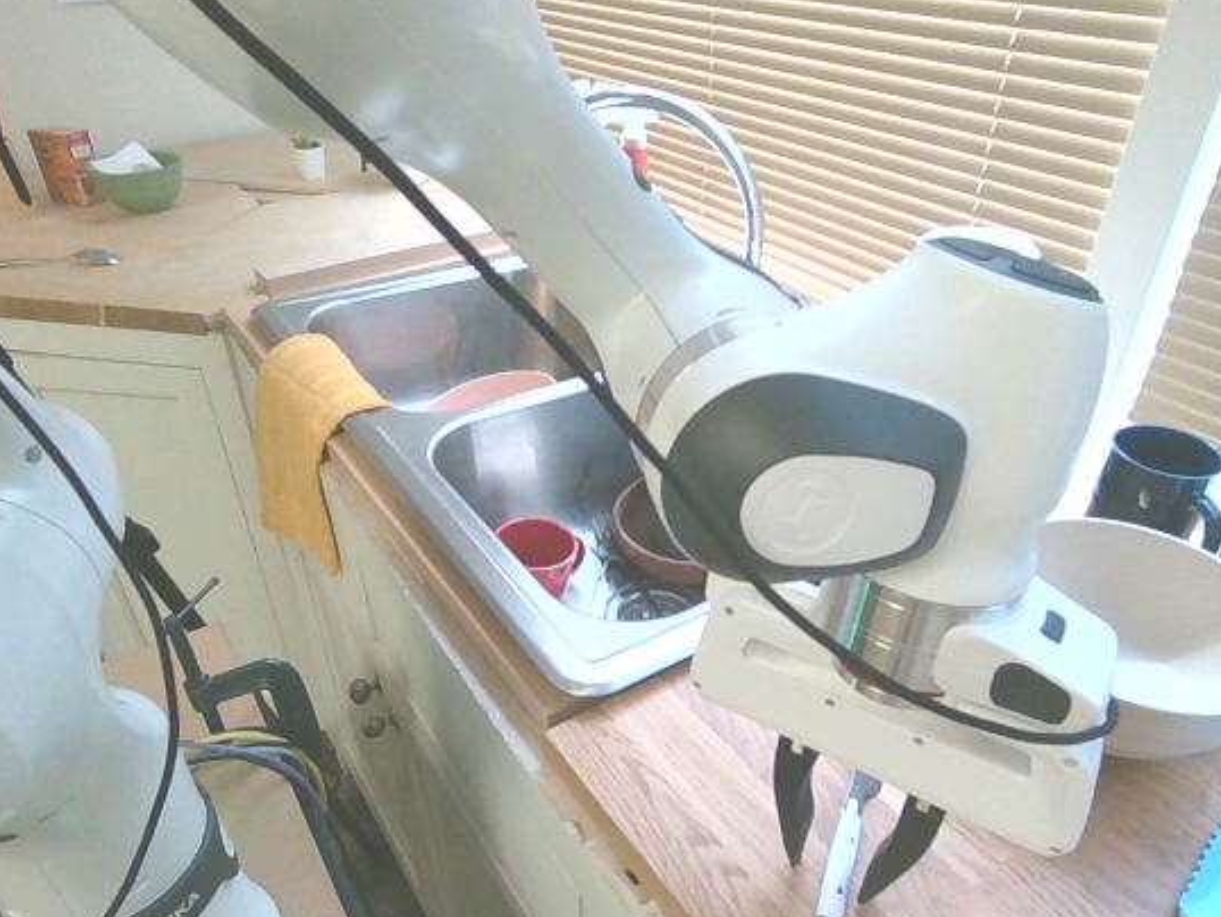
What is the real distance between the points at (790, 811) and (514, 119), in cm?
37.0
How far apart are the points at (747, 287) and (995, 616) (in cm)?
17.0
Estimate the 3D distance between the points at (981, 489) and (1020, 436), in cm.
2.3
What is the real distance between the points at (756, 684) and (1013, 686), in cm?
13.1
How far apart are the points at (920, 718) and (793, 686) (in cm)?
6.2
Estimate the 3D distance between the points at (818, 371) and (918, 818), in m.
0.254
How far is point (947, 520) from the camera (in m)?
0.342
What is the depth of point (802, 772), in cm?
47.7
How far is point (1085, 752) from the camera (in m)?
0.370
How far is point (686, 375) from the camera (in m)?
0.328
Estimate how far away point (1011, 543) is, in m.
0.353
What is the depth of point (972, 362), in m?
0.313
